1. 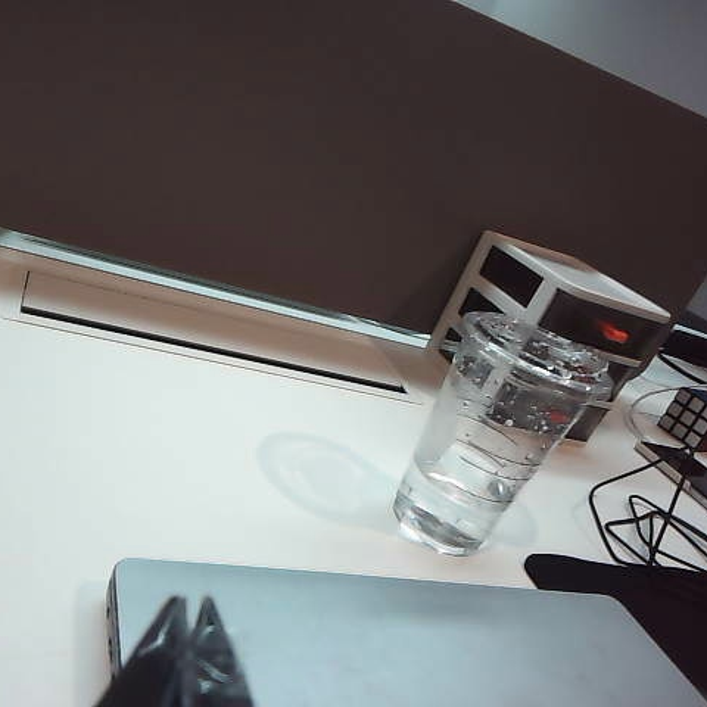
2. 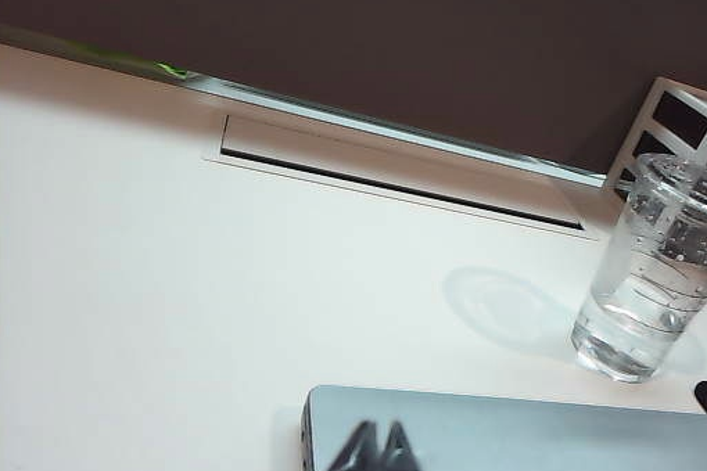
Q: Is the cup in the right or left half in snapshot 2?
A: Right.
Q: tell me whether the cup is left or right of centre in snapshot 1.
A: Right.
